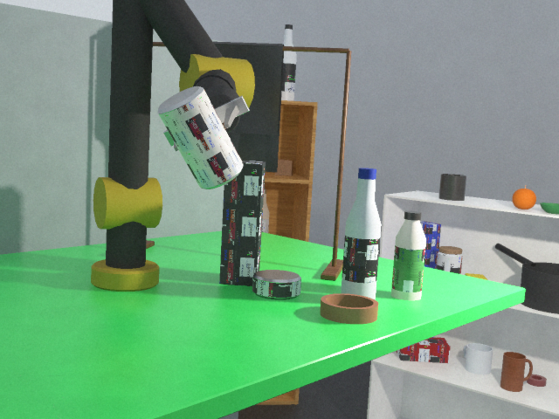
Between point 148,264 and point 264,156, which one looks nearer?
point 148,264

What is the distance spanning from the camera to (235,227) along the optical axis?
1.210 metres

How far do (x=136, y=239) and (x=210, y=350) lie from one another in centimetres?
34.8

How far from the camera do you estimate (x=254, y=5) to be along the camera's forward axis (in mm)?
5677

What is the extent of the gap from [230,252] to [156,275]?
138mm

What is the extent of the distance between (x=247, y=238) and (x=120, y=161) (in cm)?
26.4

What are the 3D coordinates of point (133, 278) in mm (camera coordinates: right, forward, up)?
(-248, 1134, -118)

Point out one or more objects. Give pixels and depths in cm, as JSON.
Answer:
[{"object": "can", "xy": [201, 138], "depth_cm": 84.1}]

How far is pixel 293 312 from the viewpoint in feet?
3.521

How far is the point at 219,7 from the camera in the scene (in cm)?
590.4

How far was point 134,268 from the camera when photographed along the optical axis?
1.159 meters

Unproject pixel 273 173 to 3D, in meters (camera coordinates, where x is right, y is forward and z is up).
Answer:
(-0.023, 2.759, 0.149)

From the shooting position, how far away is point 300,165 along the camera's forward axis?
2.706 meters

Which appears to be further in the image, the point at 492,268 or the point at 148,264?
the point at 492,268

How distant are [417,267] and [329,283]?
182 mm

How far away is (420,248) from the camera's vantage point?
3.870 feet

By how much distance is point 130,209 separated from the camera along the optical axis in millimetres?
1130

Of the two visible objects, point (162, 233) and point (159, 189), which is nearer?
point (159, 189)
